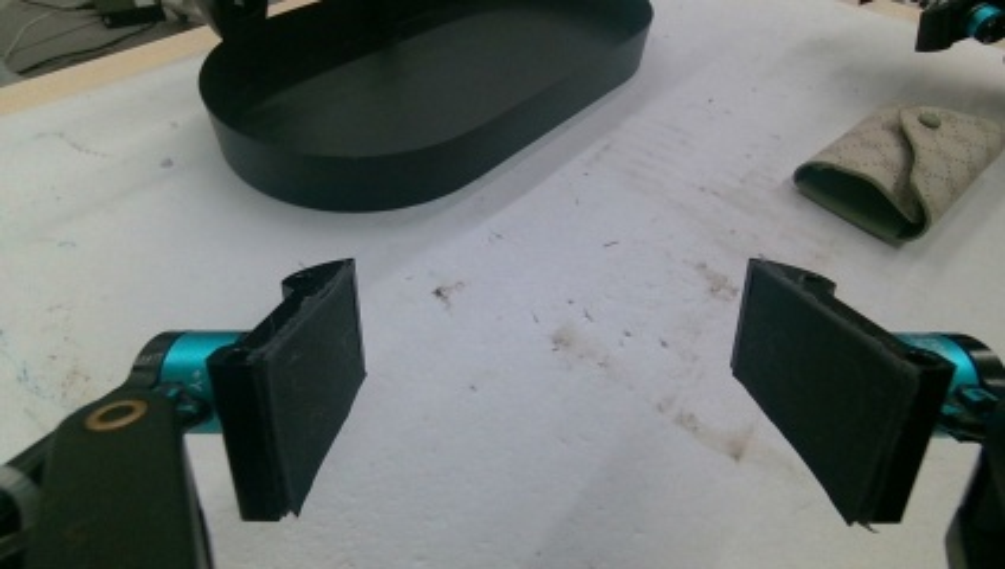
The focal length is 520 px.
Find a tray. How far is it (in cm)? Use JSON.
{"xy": [375, 100], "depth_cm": 29.4}
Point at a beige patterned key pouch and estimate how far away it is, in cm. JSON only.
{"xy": [894, 171], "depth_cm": 24.3}
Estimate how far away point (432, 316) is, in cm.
19.8
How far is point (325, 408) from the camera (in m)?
0.089
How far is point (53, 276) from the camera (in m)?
0.196
